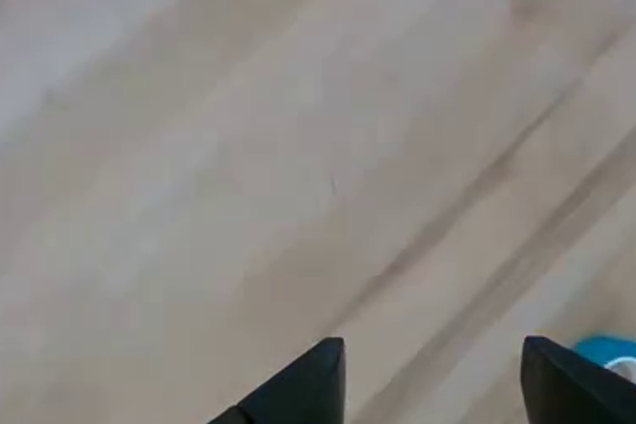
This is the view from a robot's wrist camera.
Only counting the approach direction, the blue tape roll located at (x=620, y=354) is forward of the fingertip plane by 177 mm.
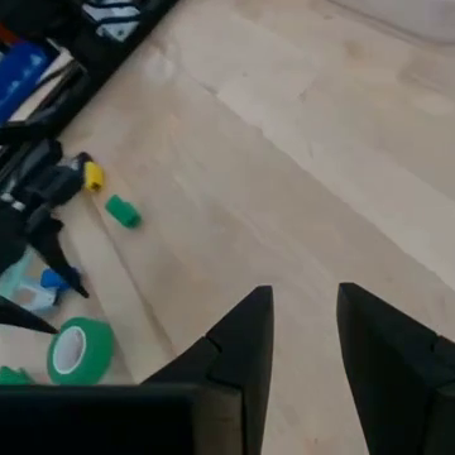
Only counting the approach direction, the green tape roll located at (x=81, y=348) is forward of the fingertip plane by 222 mm.
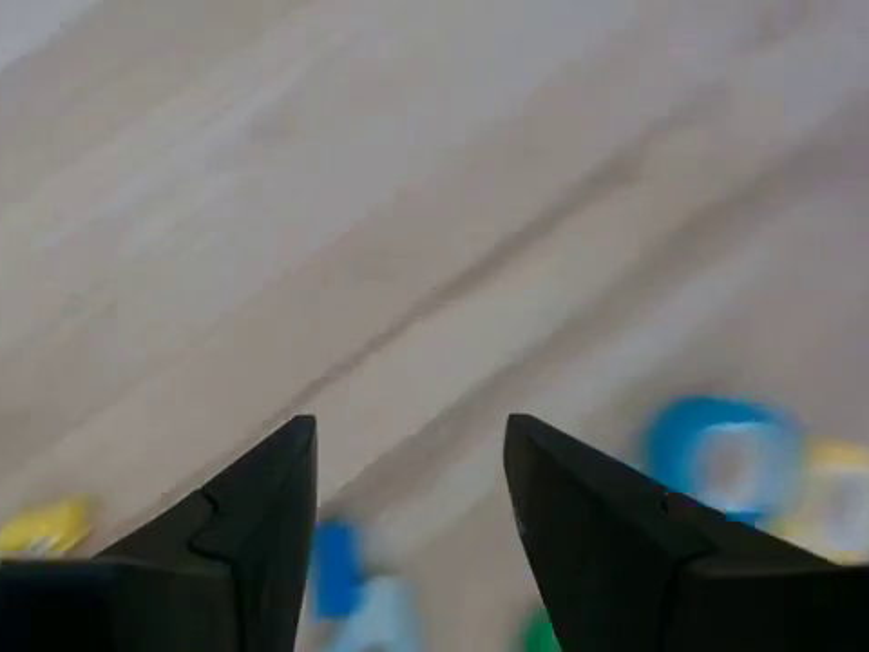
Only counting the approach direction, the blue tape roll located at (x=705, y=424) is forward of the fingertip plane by 142 mm.
